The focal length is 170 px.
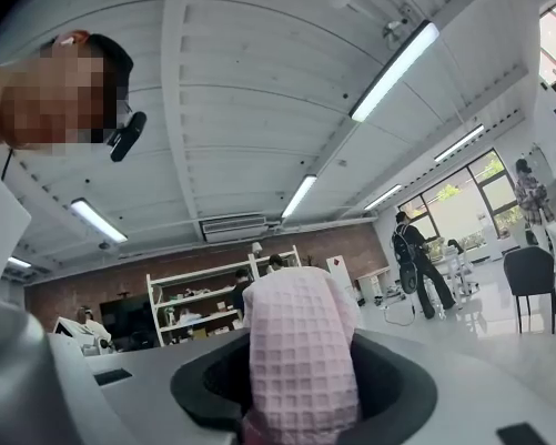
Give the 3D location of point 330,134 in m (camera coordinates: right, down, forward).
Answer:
(0.738, -1.330, 2.317)

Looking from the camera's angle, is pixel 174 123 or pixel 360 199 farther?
pixel 360 199

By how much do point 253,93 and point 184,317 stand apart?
11.832 ft

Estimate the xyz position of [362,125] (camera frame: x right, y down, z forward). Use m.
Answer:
(1.227, -1.520, 2.221)

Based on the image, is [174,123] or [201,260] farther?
[201,260]

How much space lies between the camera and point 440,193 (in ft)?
12.80

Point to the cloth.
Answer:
(302, 357)

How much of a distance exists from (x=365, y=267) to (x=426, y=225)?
2.67 metres

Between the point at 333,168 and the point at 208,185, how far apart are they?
2298 millimetres

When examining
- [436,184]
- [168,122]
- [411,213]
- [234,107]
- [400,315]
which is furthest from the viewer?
[411,213]

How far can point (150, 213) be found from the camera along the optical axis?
2.80 m

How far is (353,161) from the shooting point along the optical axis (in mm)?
3028

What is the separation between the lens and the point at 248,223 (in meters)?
3.81

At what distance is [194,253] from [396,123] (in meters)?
4.93

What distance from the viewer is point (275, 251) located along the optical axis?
4.55 m

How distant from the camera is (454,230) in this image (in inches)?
136.97

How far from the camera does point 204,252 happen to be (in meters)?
3.99

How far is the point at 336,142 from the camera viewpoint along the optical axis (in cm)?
225.9
